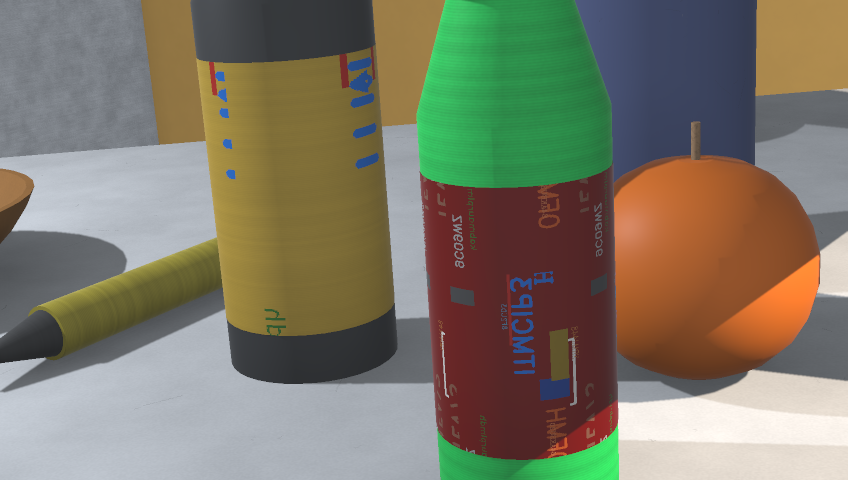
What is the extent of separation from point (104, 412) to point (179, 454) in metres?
0.041

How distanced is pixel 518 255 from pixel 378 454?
0.080m

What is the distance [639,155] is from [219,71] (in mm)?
138

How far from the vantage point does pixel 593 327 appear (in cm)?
26.0

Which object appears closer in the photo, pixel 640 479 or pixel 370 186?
pixel 640 479

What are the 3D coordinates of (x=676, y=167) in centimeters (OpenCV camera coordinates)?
(6.8, -1.9, 32.3)

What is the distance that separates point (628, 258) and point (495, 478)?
0.077 metres

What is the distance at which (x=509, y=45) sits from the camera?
0.796 ft

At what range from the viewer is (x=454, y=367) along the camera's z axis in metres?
0.265

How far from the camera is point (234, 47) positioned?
0.327m

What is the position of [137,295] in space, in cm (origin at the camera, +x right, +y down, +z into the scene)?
(-9.5, 1.8, 40.1)

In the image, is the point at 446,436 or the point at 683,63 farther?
the point at 683,63

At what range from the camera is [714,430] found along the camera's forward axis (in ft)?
0.999

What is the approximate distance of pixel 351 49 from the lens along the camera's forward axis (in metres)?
0.334

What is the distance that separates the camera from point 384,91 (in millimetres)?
3254

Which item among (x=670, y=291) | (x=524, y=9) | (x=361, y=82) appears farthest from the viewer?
(x=361, y=82)

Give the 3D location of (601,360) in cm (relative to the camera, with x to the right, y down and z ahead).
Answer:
(3.9, 2.6, 26.4)

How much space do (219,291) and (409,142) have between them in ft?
0.862

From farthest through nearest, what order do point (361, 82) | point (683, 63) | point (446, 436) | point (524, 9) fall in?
1. point (683, 63)
2. point (361, 82)
3. point (446, 436)
4. point (524, 9)

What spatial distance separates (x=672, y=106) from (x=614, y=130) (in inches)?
0.77

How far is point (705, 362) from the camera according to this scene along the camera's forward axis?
0.315 metres

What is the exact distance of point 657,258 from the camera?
0.307m
